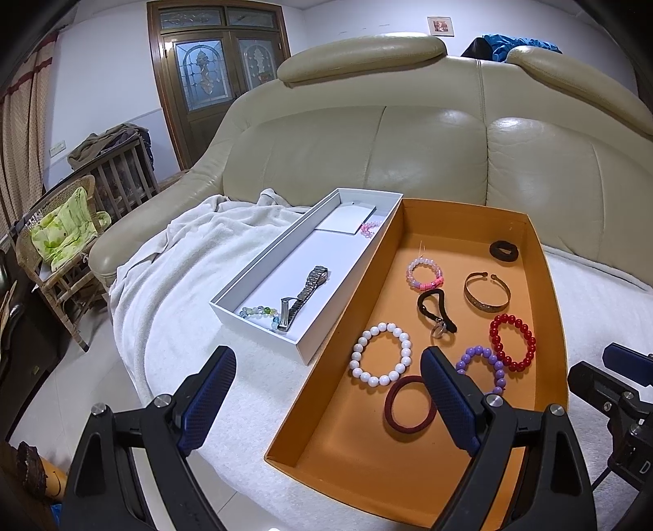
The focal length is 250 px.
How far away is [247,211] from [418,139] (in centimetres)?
39.0

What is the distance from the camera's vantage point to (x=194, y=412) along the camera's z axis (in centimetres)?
6.6

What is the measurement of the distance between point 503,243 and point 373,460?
0.334m

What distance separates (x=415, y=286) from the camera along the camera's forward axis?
0.957 ft

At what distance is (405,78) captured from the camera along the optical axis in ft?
1.517

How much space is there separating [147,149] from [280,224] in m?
1.844

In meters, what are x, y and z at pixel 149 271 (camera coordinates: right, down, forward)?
(-0.375, -0.019, 0.440)

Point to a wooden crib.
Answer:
(118, 180)

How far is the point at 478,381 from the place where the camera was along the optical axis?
0.186m

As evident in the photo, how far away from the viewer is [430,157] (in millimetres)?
414

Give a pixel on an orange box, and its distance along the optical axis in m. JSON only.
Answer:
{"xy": [359, 482], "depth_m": 0.149}

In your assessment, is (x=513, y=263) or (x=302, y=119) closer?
(x=513, y=263)

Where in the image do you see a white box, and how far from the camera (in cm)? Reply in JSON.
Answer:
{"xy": [261, 286], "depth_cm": 34.5}

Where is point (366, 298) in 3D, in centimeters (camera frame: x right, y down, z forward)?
(4.2, 1.8, 25.9)

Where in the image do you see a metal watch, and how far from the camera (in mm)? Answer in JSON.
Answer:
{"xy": [304, 296], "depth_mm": 309}

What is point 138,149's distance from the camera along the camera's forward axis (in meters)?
1.251

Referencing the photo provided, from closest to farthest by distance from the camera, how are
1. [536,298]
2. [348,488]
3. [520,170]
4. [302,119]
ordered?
[348,488], [536,298], [520,170], [302,119]

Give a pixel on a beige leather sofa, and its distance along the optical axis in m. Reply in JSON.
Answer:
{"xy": [429, 135], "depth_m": 0.418}

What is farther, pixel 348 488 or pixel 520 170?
pixel 520 170

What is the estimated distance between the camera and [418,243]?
0.357 meters

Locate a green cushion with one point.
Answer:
(61, 233)

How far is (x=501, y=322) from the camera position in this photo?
0.224 meters

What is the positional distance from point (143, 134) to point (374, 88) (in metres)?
1.873
